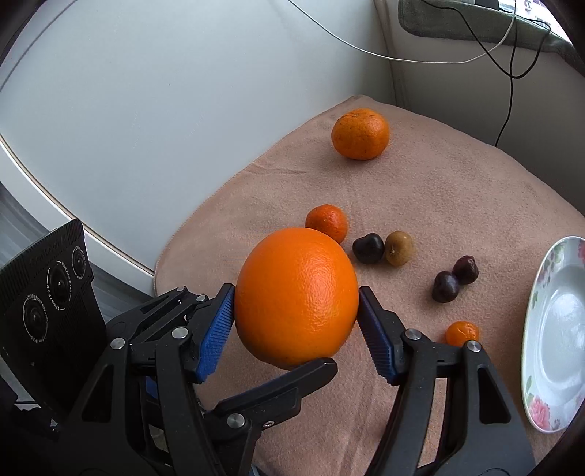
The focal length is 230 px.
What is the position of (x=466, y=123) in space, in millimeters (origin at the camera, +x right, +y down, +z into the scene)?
(343, -215, 309)

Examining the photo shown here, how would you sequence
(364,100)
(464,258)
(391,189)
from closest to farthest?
(464,258) → (391,189) → (364,100)

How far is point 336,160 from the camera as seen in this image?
287 millimetres

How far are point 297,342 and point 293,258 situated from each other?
38mm

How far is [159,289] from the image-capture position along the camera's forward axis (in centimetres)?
27.6

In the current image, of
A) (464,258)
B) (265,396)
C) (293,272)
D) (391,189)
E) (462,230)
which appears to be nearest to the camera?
(265,396)

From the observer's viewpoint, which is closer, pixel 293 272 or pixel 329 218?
pixel 293 272

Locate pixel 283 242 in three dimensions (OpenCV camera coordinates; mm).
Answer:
(-5, 6, 110)

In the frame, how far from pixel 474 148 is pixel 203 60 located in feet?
1.20

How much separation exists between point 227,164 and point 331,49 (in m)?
0.26

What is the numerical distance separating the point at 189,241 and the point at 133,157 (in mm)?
142

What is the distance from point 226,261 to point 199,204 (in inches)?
4.58

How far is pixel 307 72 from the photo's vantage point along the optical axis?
29.0 centimetres

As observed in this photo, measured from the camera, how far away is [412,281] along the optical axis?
17.5cm

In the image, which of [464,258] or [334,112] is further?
[334,112]

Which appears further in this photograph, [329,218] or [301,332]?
[329,218]

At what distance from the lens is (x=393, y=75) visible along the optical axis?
0.39 meters

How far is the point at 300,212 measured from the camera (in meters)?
0.26

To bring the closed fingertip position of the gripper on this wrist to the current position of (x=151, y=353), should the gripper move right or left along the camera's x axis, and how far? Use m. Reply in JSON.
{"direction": "left", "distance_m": 0.056}

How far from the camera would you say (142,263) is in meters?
0.29

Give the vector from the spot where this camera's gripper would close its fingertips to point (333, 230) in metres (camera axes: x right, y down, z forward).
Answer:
(0.035, -0.038, 0.073)

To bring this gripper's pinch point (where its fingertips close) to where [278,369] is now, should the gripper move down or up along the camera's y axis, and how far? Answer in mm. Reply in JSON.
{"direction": "down", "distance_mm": 84}

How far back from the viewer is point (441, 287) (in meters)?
0.15

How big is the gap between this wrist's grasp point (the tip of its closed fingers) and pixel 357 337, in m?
0.08

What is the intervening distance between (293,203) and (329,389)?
0.20m

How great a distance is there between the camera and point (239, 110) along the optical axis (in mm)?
272

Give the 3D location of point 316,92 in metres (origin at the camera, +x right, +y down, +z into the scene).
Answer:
(0.038, -0.231, 0.323)
